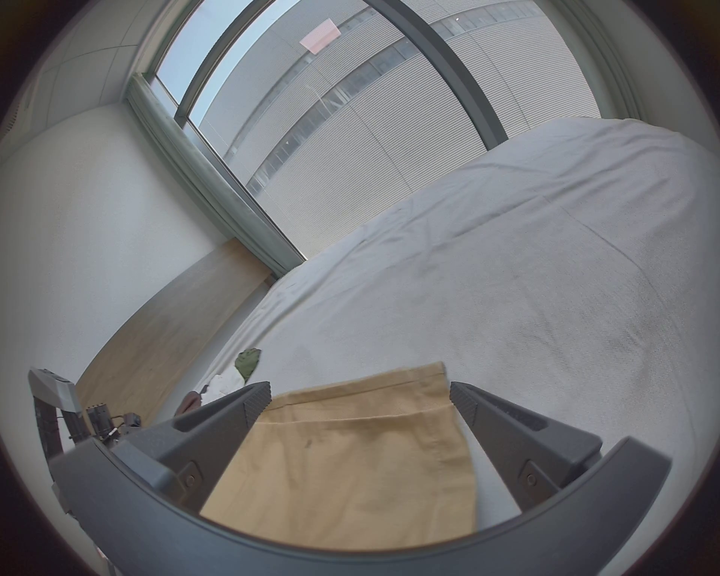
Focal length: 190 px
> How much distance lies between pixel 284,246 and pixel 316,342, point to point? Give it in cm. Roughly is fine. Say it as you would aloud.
One hundred nine centimetres.
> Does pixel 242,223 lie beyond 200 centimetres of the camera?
No.
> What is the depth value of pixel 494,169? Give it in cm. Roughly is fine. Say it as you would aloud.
Forty-three centimetres.
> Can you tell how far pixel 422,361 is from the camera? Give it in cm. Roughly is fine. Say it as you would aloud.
Eighteen centimetres.
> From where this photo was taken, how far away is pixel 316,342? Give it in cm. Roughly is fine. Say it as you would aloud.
Thirty-four centimetres.
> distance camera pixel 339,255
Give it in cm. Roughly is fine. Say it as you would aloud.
Seventy-seven centimetres.
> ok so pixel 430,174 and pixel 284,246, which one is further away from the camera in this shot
Pixel 284,246.
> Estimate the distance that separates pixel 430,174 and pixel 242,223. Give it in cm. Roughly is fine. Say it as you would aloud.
One hundred nineteen centimetres.
